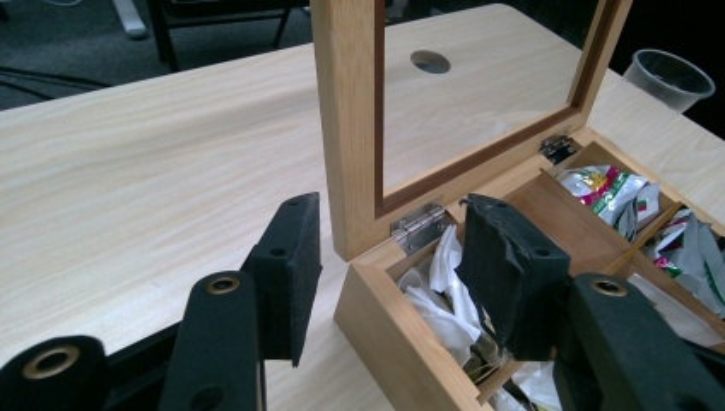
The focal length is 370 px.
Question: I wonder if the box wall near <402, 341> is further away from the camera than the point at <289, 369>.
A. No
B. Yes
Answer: A

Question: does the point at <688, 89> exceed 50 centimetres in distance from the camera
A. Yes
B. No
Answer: B

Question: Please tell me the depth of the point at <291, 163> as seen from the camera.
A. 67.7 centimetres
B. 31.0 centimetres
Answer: B

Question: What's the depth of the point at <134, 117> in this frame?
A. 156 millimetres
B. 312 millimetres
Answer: B

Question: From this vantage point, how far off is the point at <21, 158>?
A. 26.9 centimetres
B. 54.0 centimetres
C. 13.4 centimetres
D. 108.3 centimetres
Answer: A

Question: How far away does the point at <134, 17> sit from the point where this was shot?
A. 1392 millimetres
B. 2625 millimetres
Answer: A

